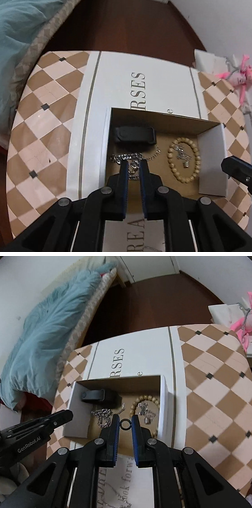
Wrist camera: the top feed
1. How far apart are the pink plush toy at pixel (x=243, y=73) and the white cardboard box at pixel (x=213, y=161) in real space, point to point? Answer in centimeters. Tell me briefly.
Estimated: 78.2 cm.
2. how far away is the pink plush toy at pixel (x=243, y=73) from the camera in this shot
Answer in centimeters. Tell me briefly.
Estimated at 56.7 cm.
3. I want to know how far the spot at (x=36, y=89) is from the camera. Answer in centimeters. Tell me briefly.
22.9 cm or so.
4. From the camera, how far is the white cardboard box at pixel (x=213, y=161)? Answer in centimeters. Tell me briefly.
Approximately 19.2 cm.
